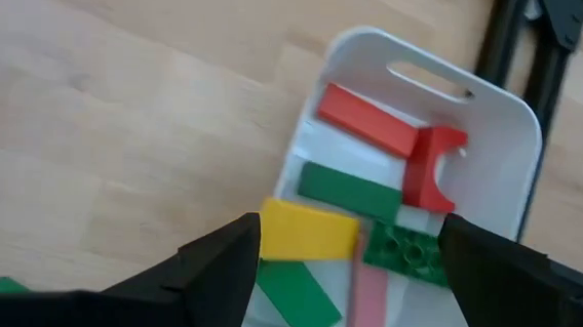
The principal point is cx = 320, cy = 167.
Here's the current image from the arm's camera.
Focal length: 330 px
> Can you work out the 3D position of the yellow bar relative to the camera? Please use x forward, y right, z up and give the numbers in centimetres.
19.6, -0.9, -4.0
